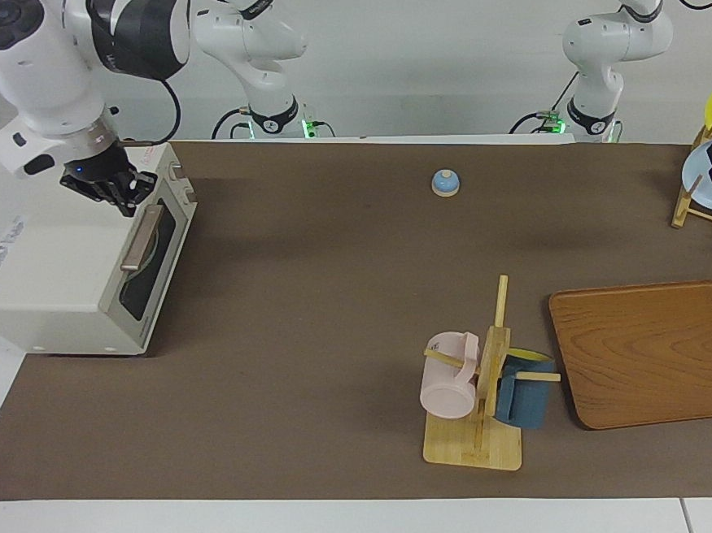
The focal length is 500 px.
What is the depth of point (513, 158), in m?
1.22
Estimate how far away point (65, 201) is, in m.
0.85
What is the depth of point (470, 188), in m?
1.17
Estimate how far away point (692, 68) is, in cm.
184.1
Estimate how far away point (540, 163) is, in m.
1.21
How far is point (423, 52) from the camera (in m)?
1.74
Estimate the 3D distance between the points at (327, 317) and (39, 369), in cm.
50.8
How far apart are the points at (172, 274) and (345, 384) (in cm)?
41.4
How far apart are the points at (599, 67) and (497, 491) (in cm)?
92.1
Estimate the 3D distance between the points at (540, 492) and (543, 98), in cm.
150.9
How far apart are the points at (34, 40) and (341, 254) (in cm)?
63.3
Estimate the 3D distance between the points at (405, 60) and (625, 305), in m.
1.19
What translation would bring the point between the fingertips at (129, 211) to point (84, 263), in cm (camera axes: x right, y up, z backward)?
-6.7, -8.2, 0.8
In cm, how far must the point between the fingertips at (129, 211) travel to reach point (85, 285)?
12.8
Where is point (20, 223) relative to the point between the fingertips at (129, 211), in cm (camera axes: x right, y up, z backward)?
-19.8, -1.7, -3.1
